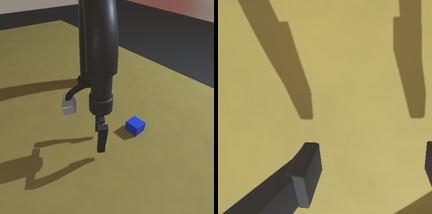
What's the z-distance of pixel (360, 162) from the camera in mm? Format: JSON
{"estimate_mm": 160}
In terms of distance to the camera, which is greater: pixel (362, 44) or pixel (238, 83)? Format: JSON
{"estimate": "pixel (238, 83)"}
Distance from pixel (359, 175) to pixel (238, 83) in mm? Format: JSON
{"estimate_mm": 113}
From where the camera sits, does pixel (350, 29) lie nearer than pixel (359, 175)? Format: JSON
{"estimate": true}
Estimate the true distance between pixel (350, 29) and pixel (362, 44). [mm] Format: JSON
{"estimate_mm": 12}
